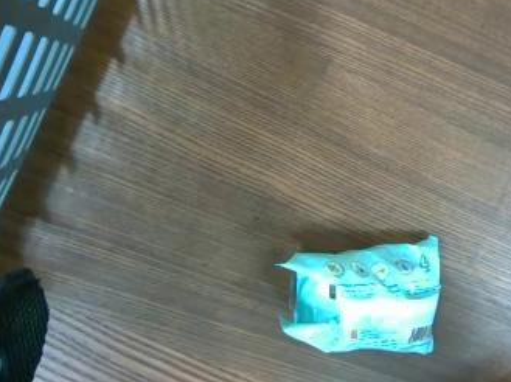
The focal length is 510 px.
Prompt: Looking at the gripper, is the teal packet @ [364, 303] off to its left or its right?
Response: right

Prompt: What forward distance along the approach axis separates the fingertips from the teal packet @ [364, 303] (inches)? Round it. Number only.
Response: 6

